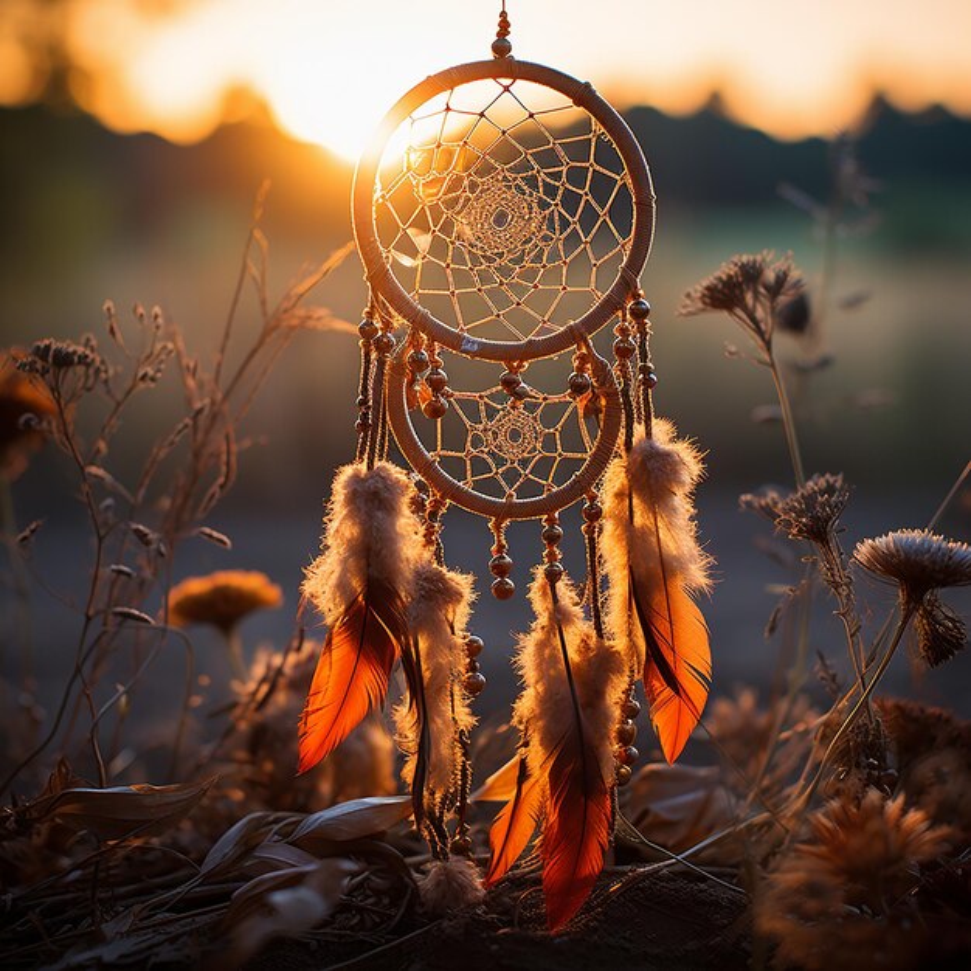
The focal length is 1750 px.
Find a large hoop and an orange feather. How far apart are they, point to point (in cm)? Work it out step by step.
Large hoop: at (628, 247), depth ≈ 94.7 cm
Orange feather: at (351, 670), depth ≈ 93.0 cm
Offset across the image ≈ 27.2 cm
Depth offset = 94.7 − 93.0 = 1.7 cm
Distance = √(offset across the image² + depth offset²) = √(27.2² + 1.7²) = 27.3 cm
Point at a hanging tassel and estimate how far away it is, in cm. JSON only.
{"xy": [562, 748], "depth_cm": 91.1}
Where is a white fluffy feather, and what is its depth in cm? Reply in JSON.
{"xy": [438, 672], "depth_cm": 92.1}
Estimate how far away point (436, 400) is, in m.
0.949
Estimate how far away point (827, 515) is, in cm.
90.1
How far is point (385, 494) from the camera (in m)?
0.915
